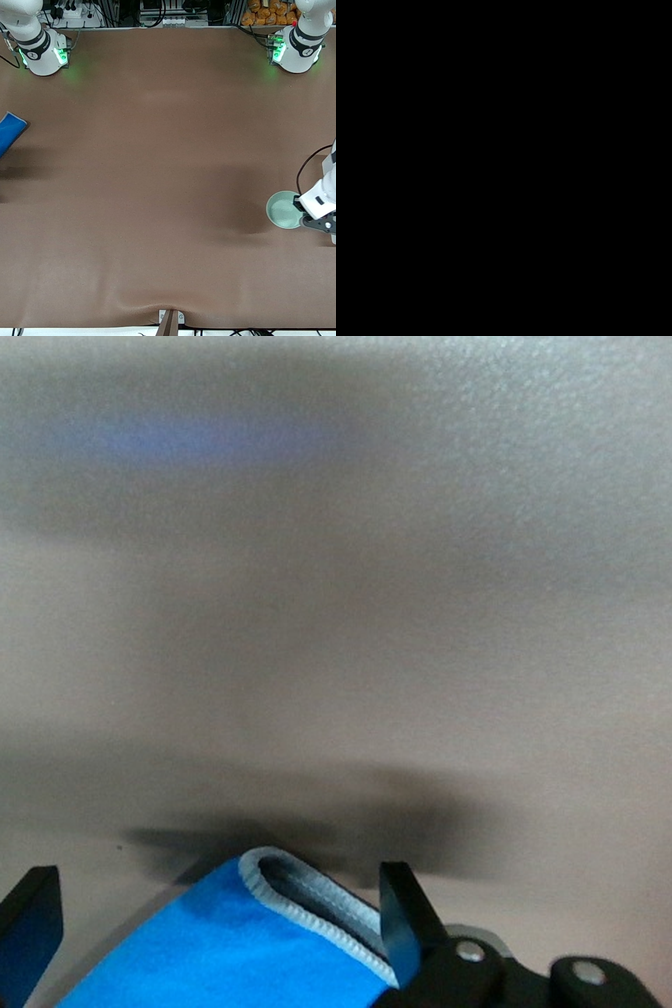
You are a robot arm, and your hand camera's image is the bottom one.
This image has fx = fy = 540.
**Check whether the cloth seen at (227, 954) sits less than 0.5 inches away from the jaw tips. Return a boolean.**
false

